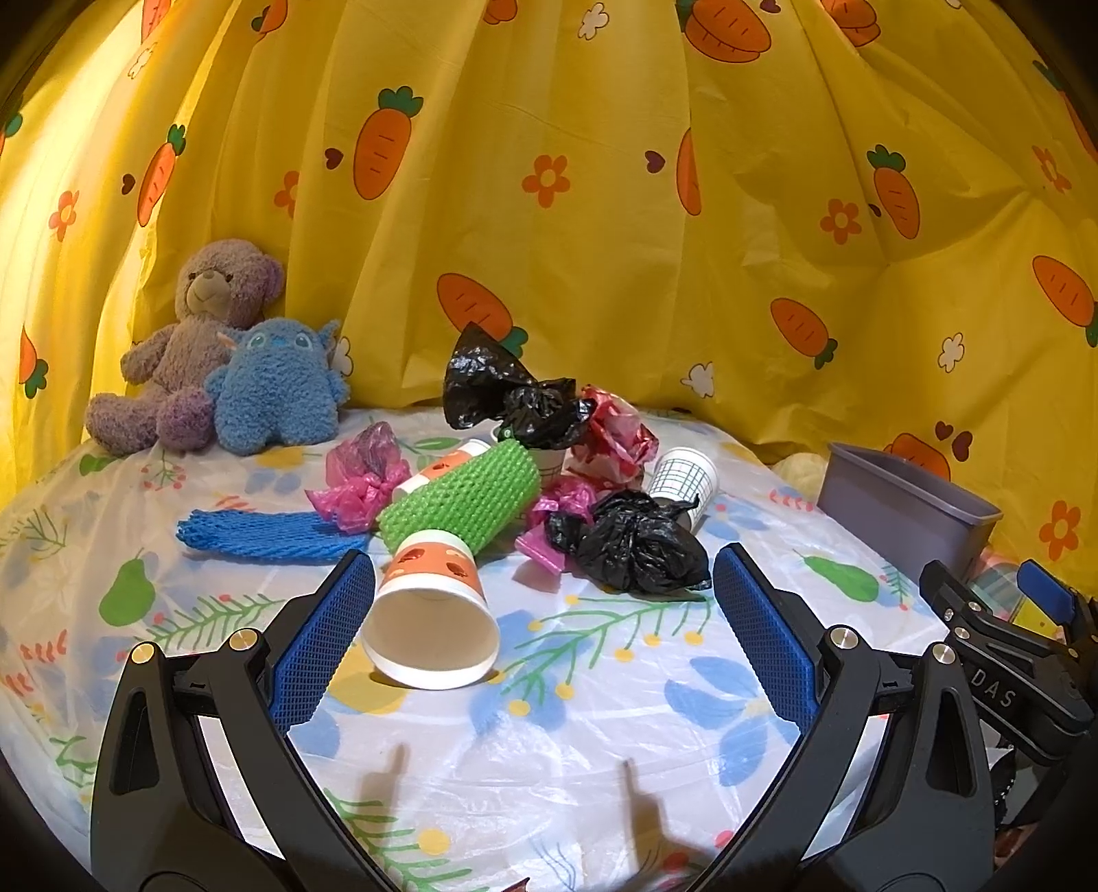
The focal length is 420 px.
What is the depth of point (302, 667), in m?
0.065
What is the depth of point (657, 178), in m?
0.452
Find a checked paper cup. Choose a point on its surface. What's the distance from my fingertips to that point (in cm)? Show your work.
Where the fingertips would meet: at (542, 546), depth ≈ 13.1 cm
Checked paper cup: at (683, 477), depth ≈ 34.9 cm
Forward = object depth − fingertip depth = 34.9 − 13.1 = 21.8 cm
Right of the fingertips ≈ 12.2 cm
Down from the fingertips ≈ 0.0 cm
Straight-line distance = √(forward² + right² + down²) = √(21.8² + 12.2² + 0.0²) = 25.0 cm
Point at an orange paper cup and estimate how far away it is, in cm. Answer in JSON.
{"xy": [430, 620], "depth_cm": 18.7}
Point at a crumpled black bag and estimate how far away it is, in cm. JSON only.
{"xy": [635, 541], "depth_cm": 27.6}
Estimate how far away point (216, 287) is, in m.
0.446
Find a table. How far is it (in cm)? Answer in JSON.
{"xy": [604, 741], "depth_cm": 16.9}
